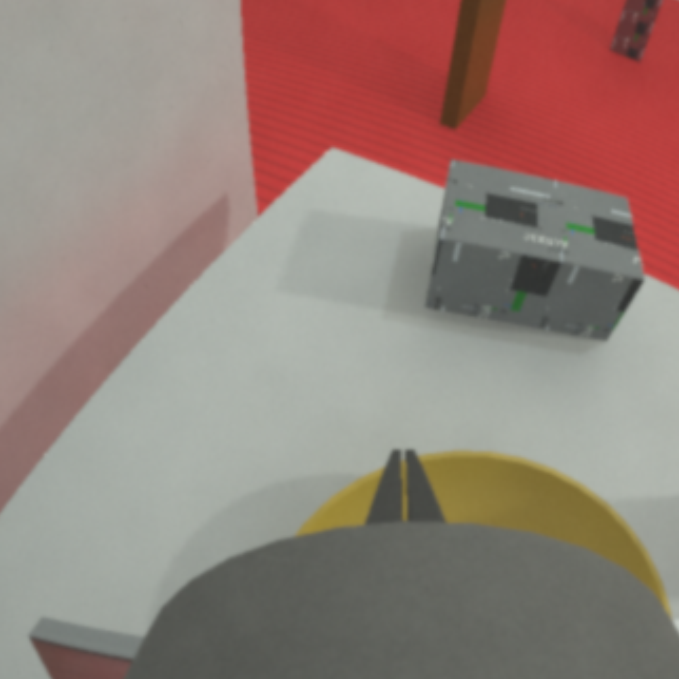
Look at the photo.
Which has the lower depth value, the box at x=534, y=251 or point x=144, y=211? the box at x=534, y=251
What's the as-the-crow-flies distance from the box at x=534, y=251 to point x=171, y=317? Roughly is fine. 225 mm
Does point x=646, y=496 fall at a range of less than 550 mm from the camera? yep
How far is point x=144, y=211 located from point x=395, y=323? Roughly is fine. 234 mm
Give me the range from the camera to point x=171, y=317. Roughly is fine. 341 mm
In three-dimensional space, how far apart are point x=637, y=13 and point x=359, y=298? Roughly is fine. 2552 mm
